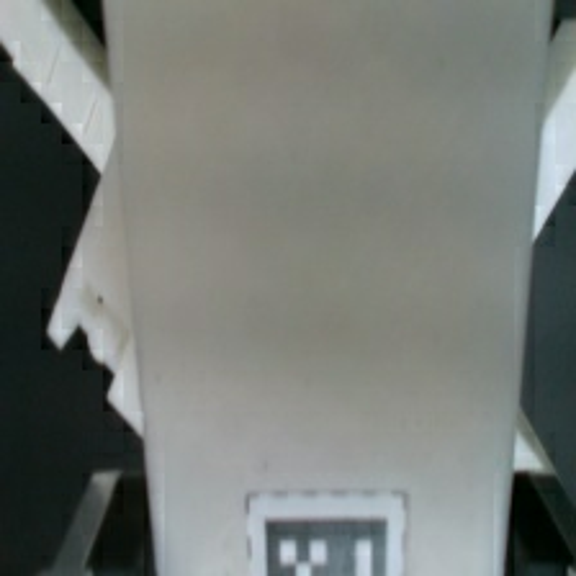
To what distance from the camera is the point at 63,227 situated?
0.23 meters

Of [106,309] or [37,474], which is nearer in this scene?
[106,309]

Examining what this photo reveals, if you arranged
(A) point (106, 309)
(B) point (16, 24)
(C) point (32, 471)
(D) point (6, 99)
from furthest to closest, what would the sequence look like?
(C) point (32, 471), (D) point (6, 99), (B) point (16, 24), (A) point (106, 309)

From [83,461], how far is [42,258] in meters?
0.07

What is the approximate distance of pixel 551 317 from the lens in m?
0.23

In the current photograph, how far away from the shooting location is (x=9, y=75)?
21.1 centimetres

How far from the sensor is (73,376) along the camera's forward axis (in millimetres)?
241

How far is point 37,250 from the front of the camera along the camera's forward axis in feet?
0.75

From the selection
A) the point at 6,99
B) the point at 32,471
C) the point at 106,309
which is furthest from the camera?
the point at 32,471

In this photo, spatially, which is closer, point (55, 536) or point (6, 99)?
point (6, 99)

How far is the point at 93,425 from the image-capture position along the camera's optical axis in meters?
0.25

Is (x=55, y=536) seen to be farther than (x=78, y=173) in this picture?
Yes

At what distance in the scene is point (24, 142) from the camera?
21.7 centimetres

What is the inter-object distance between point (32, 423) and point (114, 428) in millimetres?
50

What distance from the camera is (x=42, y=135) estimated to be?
0.22 metres

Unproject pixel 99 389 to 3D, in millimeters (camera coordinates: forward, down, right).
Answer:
(243, 36, -115)

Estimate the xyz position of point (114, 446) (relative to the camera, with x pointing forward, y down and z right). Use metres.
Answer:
(0.248, 0.056, -0.108)

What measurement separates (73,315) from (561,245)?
0.778 feet

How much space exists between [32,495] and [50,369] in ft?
0.17

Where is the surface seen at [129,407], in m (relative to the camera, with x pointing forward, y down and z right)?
(0.102, 0.017, -0.040)

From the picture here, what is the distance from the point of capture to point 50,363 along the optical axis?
239 mm

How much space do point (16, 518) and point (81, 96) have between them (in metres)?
0.17

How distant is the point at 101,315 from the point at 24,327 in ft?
0.58
